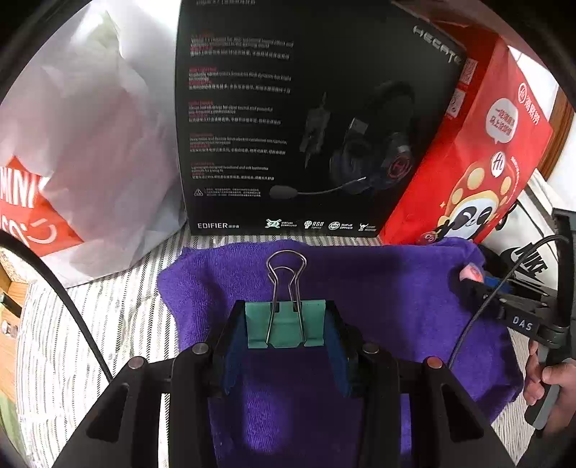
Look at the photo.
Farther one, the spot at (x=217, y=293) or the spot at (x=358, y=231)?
I think the spot at (x=358, y=231).
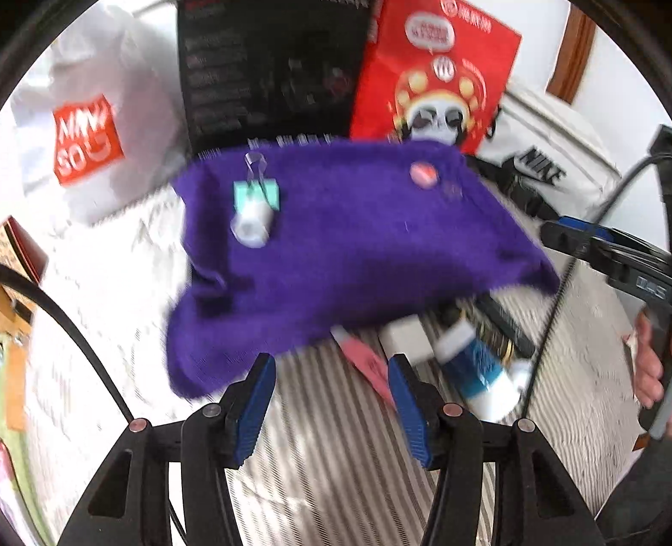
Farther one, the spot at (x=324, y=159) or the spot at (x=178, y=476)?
I think the spot at (x=324, y=159).
